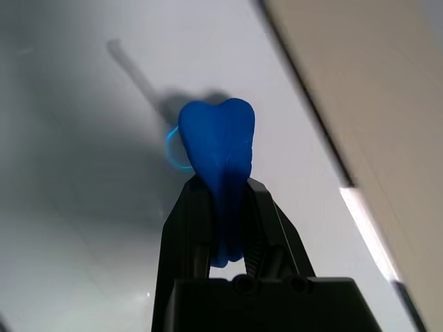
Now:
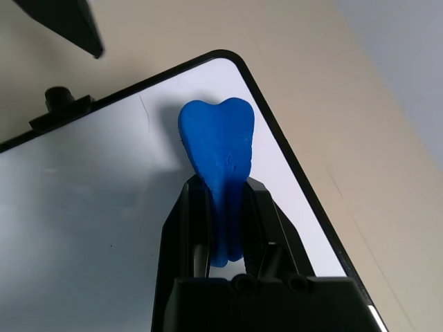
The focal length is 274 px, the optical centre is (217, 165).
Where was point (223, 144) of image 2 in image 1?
moved
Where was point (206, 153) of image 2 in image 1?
moved
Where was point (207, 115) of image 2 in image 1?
moved
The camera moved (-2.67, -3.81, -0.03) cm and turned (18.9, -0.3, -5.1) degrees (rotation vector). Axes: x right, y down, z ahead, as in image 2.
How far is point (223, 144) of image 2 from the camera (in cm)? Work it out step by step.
Same point in image 1: it moved, so can't triangulate
Estimated depth ~ 12.5 cm
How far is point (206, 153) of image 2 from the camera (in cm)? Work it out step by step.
Same point in image 1: it moved, so can't triangulate
Estimated depth ~ 12.2 cm
